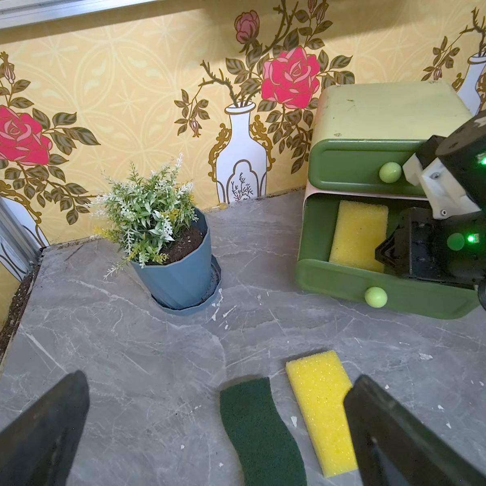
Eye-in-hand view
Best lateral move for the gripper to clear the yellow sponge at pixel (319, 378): left.
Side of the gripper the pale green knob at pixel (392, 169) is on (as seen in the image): right
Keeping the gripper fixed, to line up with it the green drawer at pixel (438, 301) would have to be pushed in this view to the left.
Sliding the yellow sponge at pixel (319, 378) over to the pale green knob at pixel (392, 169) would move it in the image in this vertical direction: up.
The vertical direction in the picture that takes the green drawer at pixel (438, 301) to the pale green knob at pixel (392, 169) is up.
